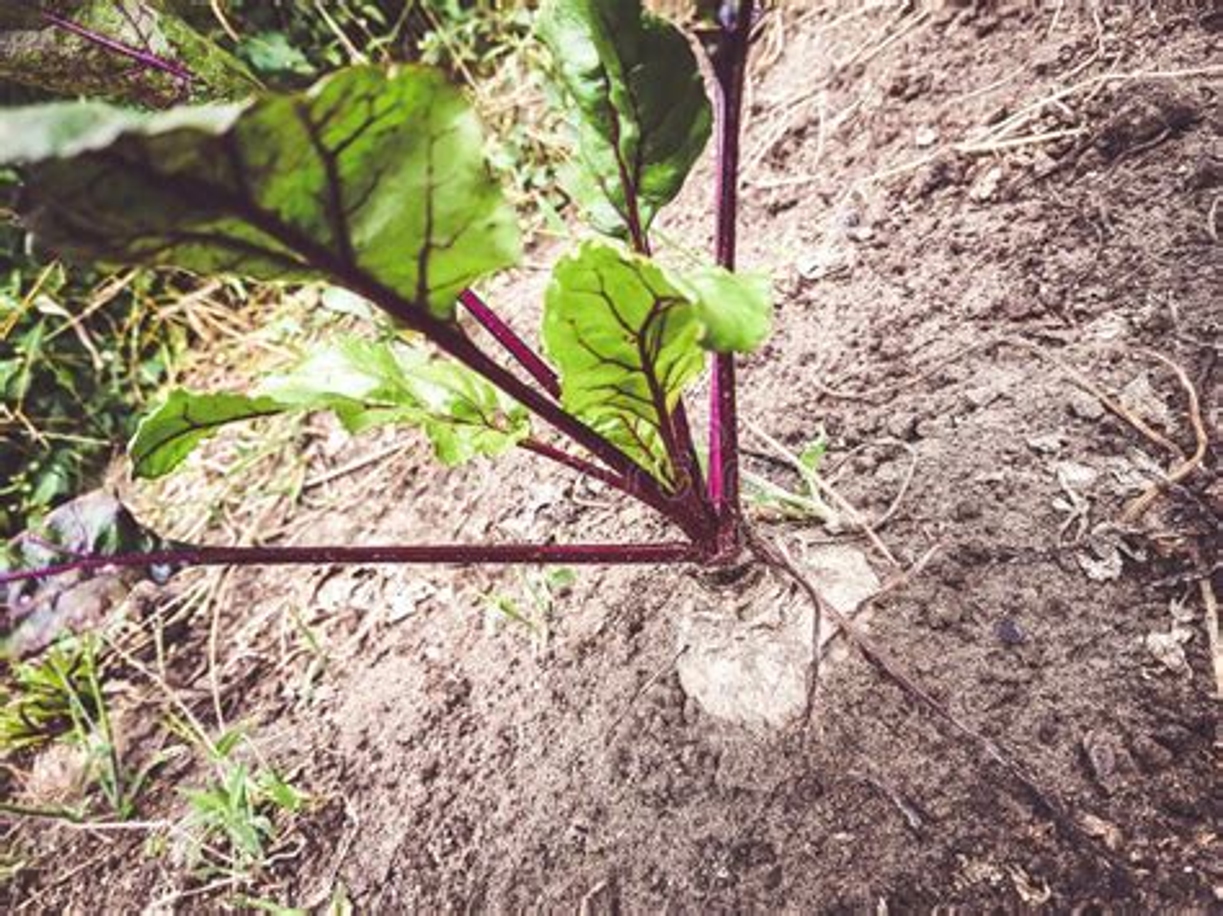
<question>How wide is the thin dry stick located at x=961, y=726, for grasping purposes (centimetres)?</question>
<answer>~0.3 centimetres.</answer>
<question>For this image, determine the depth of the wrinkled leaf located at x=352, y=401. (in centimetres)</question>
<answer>~35.0 centimetres.</answer>
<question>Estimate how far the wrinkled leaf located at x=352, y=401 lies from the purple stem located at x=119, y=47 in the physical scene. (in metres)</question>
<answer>~0.148 metres.</answer>
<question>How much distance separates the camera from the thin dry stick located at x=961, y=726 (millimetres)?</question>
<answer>~332 millimetres.</answer>
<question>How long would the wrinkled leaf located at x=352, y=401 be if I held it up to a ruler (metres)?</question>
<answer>~0.124 metres.</answer>
